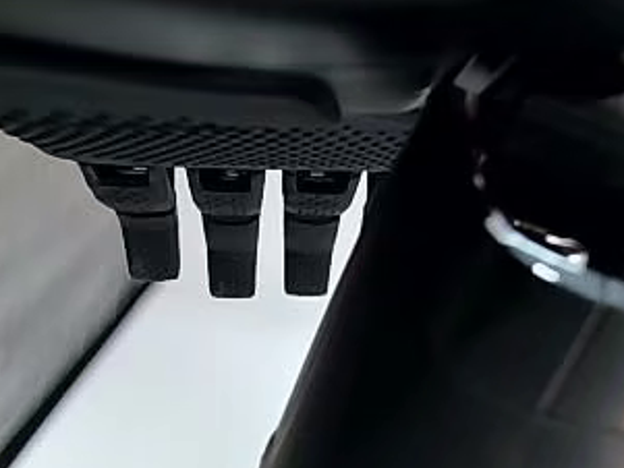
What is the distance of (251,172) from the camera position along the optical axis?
127mm

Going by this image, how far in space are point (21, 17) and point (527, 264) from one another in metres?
0.050

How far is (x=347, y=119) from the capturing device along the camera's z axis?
7.7cm

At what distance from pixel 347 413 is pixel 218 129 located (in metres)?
0.040

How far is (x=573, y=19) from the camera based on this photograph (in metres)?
0.056

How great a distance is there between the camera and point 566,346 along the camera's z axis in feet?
0.187

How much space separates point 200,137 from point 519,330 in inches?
1.94

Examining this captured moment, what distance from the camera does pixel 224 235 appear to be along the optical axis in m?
0.176

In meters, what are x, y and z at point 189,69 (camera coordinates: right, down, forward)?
(-0.012, -0.016, 0.063)

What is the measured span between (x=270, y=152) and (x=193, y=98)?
2.7 cm

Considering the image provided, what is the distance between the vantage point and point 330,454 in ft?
0.230

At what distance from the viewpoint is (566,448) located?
6.1 cm

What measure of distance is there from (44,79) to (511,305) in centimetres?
5.2

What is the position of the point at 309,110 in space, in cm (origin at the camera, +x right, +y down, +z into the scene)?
(0.0, -1.4, 7.5)

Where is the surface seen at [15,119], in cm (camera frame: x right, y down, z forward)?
(-3.8, -1.5, 8.1)

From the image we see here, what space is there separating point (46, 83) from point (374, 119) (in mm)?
37

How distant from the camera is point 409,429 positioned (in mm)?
63

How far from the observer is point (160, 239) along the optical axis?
0.178 metres
